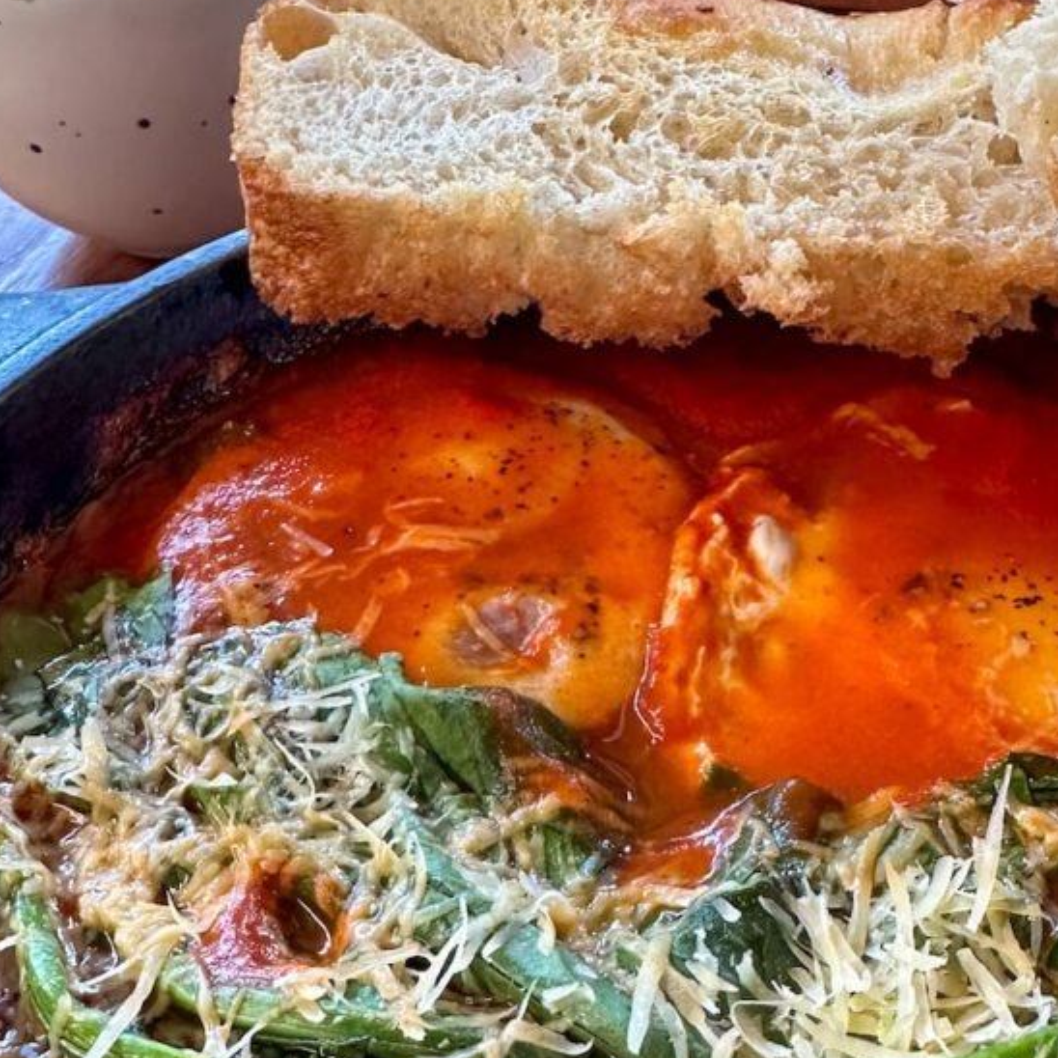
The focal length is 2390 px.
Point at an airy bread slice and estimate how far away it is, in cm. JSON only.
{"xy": [630, 157], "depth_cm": 37.6}
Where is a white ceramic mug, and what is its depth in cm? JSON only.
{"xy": [143, 20], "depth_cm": 37.8}
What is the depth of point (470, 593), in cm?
35.1
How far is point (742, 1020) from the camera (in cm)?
29.7
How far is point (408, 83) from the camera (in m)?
0.384
